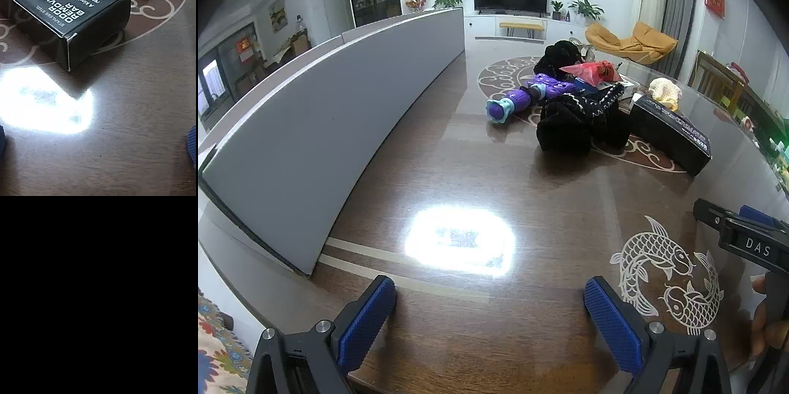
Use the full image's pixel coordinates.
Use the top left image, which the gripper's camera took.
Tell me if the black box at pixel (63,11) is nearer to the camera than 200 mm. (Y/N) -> Y
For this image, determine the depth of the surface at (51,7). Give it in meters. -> About 0.116 m from the camera.
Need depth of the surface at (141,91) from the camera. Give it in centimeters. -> 12.9 cm, roughly.
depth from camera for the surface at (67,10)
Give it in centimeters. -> 11.5 cm, roughly.
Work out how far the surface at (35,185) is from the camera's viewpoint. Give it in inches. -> Roughly 4.0 in from the viewpoint.
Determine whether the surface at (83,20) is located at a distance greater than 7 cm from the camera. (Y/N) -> Y
